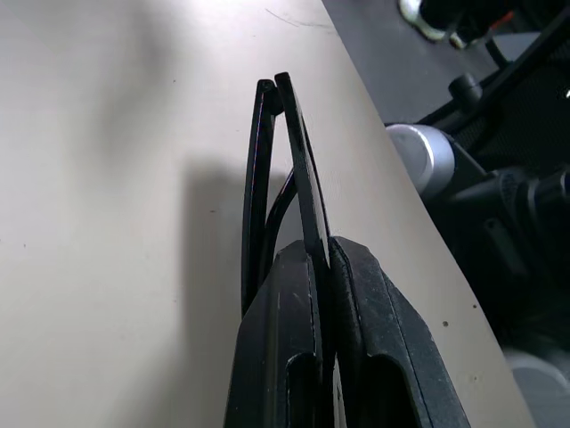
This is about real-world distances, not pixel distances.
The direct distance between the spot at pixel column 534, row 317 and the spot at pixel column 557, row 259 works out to 2.1 inches.
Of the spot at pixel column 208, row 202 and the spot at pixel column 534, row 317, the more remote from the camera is the spot at pixel column 534, row 317.
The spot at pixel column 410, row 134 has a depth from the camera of 13.7 inches.
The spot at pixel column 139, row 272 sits 4.1 inches from the camera.
